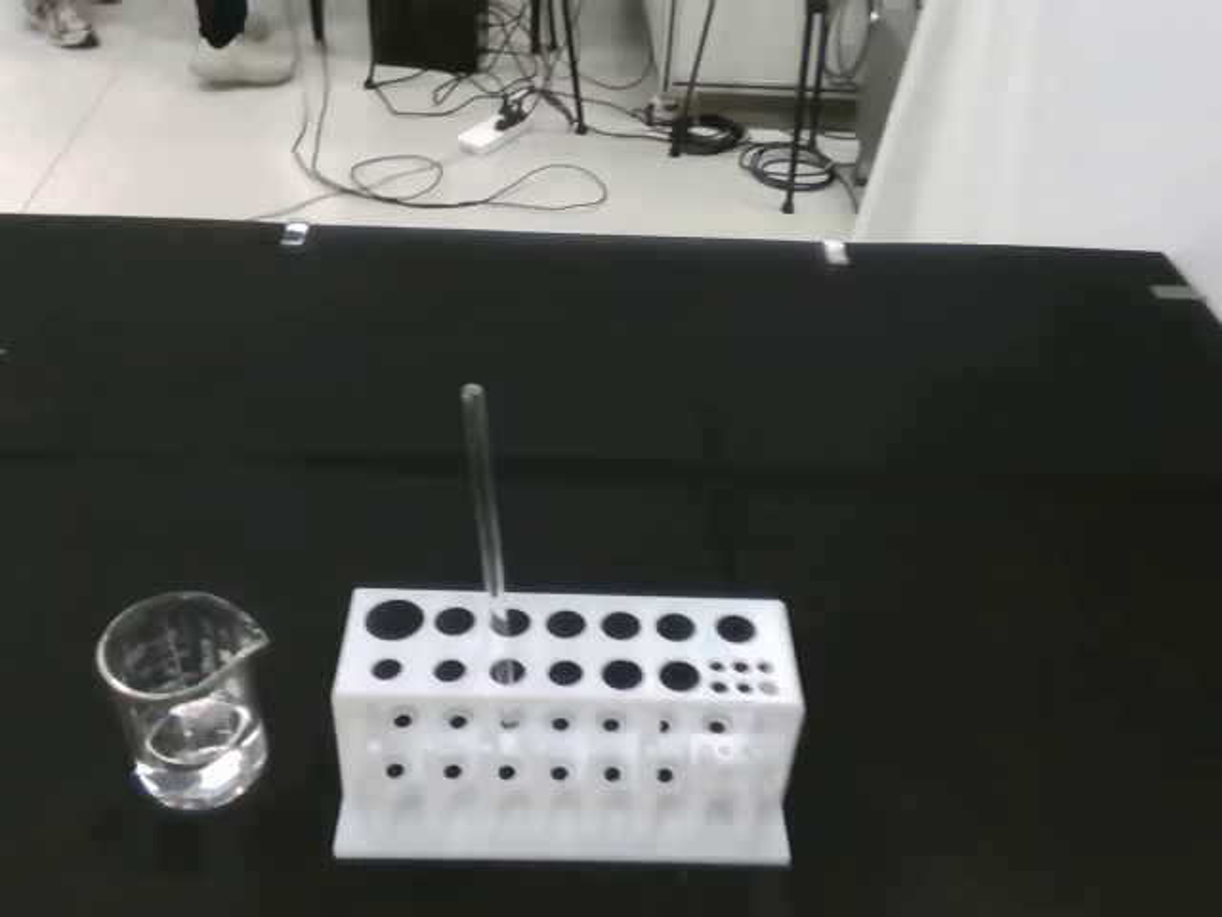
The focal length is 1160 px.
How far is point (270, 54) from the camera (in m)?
3.165
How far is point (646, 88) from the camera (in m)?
3.271
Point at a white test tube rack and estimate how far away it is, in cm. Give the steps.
Location: (566, 736)
Edge pixels: (333, 689), (802, 697)
Apparent size = sqrt((802 - 333)^2 + (697 - 689)^2) = 469 px
Physical size: about 22.7 cm
Distance = focal length * physical size / apparent size = 1160 * 22.7 / 469 = 56.1 cm
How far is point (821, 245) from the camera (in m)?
1.108
